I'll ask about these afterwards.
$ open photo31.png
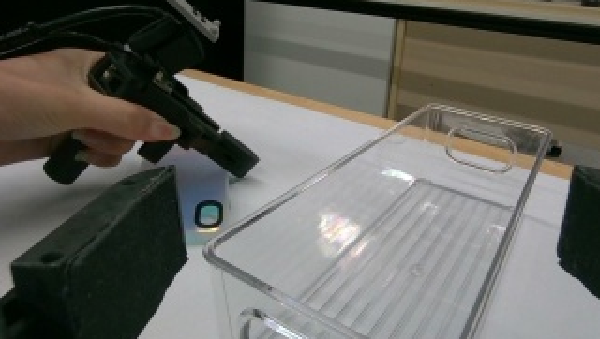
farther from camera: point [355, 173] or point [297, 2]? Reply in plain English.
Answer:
It's point [297, 2].
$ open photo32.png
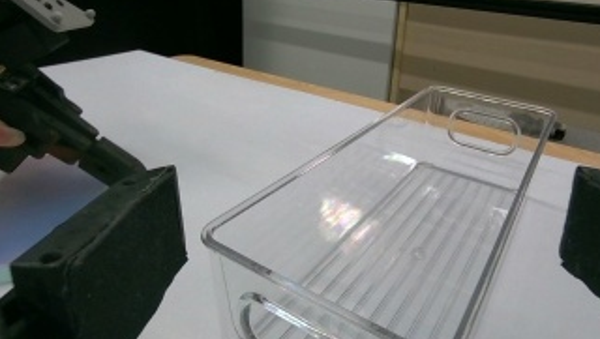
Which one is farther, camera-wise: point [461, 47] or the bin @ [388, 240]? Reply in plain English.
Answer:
Point [461, 47], it's more distant.
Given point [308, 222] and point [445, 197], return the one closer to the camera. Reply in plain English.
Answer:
Should be point [308, 222].
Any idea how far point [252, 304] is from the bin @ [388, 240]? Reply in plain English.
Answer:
I get 13.6 cm.
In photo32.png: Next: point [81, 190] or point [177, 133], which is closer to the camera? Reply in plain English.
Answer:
The closer one is point [81, 190].
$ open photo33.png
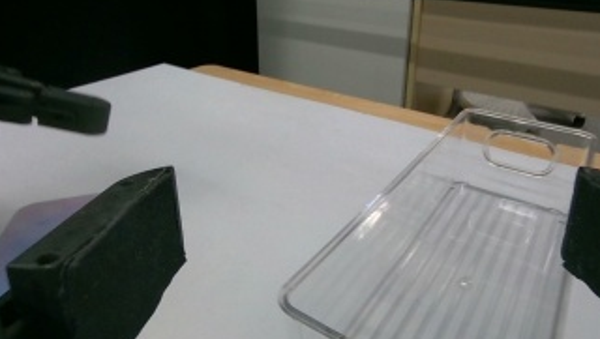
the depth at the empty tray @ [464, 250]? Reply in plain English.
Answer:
Maybe 28.4 cm.
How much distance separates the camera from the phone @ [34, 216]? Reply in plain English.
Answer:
It's roughly 34.4 cm from the lens.
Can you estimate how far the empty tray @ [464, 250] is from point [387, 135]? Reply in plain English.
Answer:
Estimated: 19.7 cm.
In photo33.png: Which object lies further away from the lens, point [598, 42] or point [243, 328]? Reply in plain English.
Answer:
Point [598, 42], I'd say.
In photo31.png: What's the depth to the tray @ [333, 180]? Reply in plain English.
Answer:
Depth: 22.4 cm.
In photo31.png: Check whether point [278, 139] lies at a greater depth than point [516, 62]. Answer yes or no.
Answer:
no
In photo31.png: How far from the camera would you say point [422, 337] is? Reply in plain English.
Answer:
Depth: 20.7 cm.
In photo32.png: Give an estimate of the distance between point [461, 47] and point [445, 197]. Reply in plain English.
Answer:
About 123.8 cm apart.
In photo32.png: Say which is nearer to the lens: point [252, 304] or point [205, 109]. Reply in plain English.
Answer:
The nearer one is point [252, 304].
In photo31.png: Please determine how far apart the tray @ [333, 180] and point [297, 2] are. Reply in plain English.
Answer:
The distance is about 123.9 cm.
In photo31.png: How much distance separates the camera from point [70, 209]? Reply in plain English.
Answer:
Roughly 31.2 cm from the viewpoint.
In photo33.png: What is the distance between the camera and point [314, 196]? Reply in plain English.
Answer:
It's 35.5 cm away.
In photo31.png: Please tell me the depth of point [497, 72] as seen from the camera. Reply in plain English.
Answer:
The camera is 132.1 cm from point [497, 72].
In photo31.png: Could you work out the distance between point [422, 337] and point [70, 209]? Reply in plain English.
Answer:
About 25.9 cm.
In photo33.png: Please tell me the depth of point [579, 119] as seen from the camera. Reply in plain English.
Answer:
About 184.0 cm.
